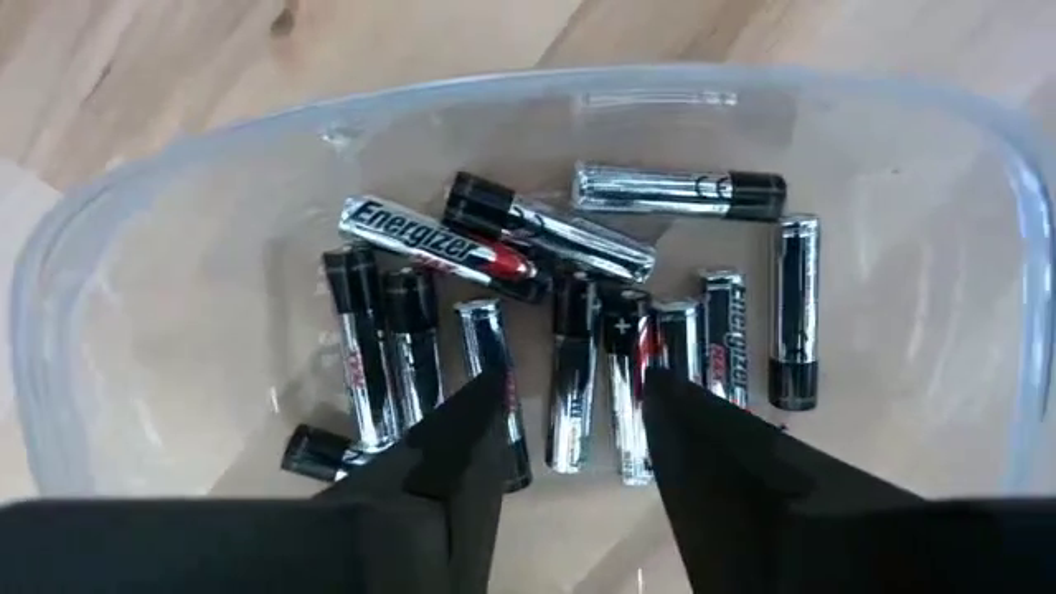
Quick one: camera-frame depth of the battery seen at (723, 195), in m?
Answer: 0.12 m.
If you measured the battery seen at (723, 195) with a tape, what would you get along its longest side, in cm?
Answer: 5 cm.
